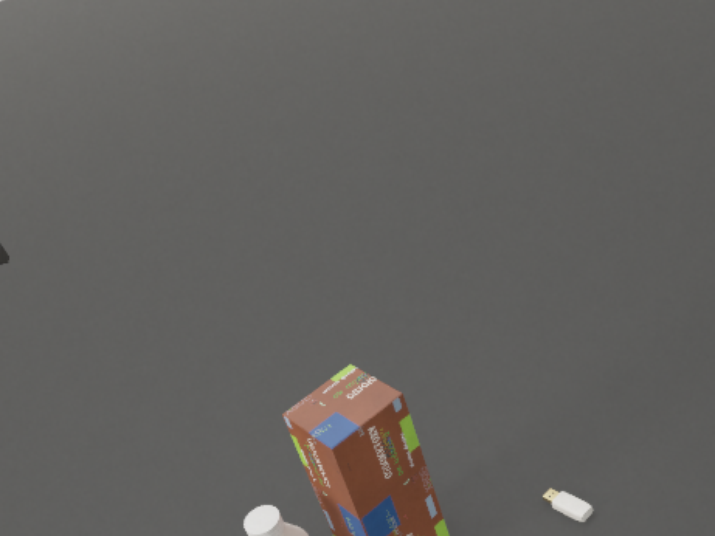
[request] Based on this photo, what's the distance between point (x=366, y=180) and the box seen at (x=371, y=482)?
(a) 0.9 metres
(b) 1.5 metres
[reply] a
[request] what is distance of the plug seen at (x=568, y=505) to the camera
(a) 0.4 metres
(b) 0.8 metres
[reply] b
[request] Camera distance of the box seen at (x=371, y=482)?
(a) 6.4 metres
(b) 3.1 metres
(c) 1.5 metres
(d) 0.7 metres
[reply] d
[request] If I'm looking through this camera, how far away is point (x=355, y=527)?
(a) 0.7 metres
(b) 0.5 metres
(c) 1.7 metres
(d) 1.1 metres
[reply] a
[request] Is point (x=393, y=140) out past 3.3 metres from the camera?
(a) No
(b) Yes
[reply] a
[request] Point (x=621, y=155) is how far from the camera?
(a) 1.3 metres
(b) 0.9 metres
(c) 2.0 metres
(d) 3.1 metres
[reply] a
